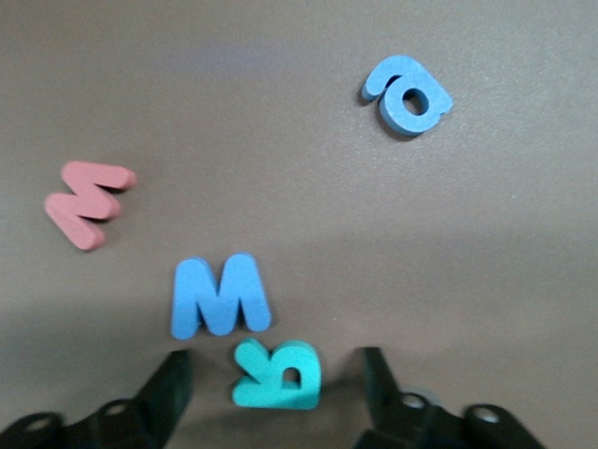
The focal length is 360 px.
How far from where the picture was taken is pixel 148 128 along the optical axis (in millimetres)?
149

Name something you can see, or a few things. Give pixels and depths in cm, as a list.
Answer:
- small letter (407, 94): 14.9 cm

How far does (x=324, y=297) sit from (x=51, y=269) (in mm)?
114

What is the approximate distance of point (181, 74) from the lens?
15.0cm

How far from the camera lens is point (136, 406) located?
0.359ft

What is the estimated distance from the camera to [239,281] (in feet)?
0.469

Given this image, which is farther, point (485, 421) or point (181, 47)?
point (181, 47)

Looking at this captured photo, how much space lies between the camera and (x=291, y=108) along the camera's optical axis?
0.494 ft

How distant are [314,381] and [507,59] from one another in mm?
156

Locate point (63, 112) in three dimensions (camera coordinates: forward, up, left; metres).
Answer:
(0.149, 0.047, 0.099)

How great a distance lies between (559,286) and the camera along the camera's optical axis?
0.153m

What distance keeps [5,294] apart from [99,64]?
10.3cm

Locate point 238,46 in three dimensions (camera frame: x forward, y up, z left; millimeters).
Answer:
(150, 75, 26)

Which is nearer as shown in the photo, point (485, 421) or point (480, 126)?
point (485, 421)

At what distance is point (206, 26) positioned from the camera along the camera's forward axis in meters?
0.150

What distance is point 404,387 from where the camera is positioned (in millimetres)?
152

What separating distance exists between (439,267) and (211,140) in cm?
10.9
